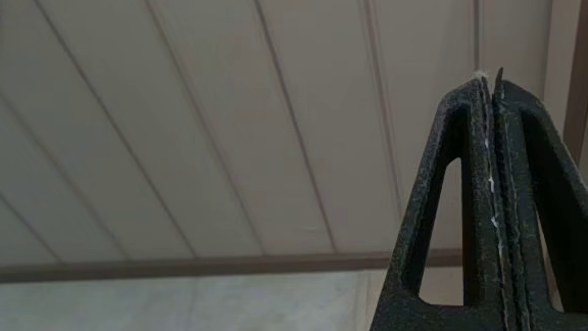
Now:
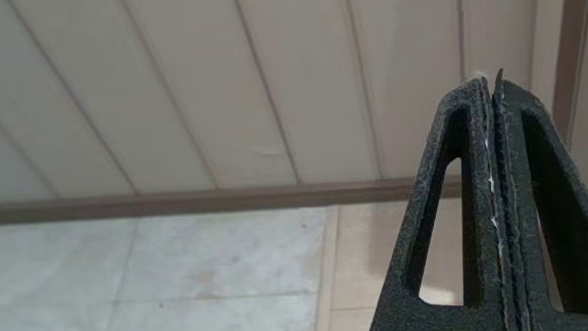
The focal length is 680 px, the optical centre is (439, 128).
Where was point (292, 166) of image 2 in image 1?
[330, 238]
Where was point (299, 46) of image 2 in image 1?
[342, 153]
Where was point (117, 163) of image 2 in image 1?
[182, 235]
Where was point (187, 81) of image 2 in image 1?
[247, 176]
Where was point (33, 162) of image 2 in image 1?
[111, 233]
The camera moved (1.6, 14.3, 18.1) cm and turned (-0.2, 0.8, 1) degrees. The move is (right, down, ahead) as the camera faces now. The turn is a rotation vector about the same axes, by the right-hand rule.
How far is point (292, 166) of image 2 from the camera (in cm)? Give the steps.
Same point in image 1: (330, 238)
Lens distortion: small
With the camera's turn undone = (330, 238) rotated by (0.2, -0.8, -1) degrees = (322, 238)
Parallax in y = 238 − 166 = 72 px
Pixels from centre = 238 − 128 = 110 px
Depth = (focal length × move down − pixels from centre × move ahead) / parallax = (680 × 14.3 − 110 × 18.1) / 72 = (9724 − 1991) / 72 = 7733 / 72 = 107.4 cm
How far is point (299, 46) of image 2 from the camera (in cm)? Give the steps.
Same point in image 1: (342, 153)
Lens distortion: small
With the camera's turn undone = (342, 153) rotated by (0.2, -0.8, -1) degrees = (333, 152)
Parallax in y = 152 − 46 = 106 px
Pixels from centre = 152 − 128 = 24 px
Depth = (focal length × move down − pixels from centre × move ahead) / parallax = (680 × 14.3 − 24 × 18.1) / 106 = (9724 − 434.4) / 106 = 9289.6 / 106 = 87.6 cm
